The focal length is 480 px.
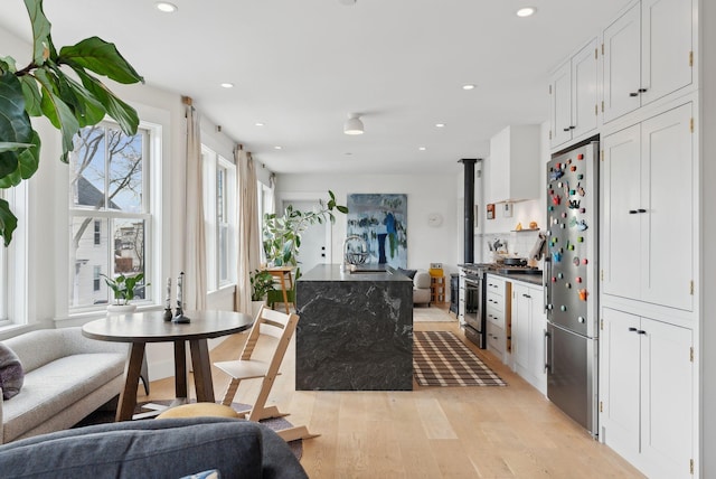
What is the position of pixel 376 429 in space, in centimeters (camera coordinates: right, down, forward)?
(12, 123, 312)

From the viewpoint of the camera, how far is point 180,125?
4.50m

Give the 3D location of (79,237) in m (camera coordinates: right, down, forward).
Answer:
(-2.26, -0.01, 3.92)

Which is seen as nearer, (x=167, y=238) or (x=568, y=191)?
(x=568, y=191)

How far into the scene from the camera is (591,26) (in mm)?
2957

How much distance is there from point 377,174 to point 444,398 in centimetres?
628

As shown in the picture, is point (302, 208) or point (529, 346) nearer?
point (529, 346)

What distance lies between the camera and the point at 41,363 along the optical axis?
3.08 metres

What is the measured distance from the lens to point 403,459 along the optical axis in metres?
2.69

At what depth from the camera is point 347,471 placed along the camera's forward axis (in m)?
2.53

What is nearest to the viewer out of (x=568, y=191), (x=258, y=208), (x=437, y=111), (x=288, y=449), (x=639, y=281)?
(x=288, y=449)

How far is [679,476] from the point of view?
7.36 feet

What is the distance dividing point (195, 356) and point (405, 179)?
23.9ft

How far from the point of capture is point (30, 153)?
85 centimetres

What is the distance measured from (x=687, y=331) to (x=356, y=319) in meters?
2.30

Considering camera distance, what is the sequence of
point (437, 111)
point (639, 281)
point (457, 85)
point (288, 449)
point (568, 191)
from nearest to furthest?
point (288, 449) < point (639, 281) < point (568, 191) < point (457, 85) < point (437, 111)

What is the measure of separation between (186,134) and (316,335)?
232cm

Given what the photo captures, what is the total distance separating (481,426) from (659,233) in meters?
1.63

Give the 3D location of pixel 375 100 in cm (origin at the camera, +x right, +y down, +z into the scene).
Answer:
(16, -132, 457)

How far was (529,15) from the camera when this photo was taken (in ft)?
9.27

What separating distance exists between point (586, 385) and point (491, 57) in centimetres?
233

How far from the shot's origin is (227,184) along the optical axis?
22.1 ft

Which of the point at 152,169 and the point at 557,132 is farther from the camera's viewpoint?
the point at 152,169
